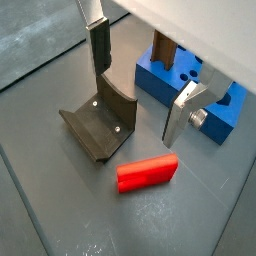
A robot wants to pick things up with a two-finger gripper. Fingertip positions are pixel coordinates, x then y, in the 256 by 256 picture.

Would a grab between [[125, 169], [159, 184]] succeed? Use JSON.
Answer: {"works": false, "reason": "finger_hits_object"}

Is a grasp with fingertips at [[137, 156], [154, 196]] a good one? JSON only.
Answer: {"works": true}

